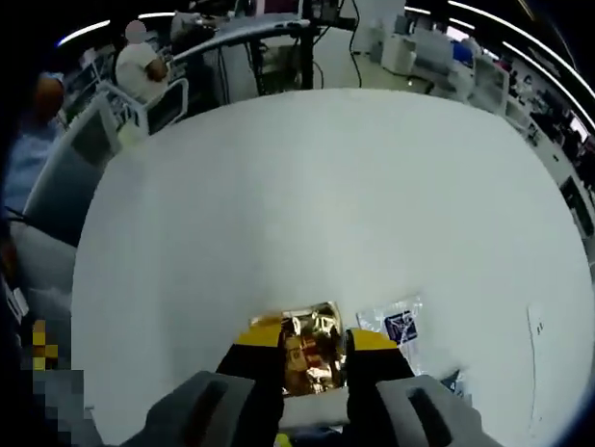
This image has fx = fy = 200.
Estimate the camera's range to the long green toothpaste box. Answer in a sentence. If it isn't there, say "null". null
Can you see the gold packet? yes
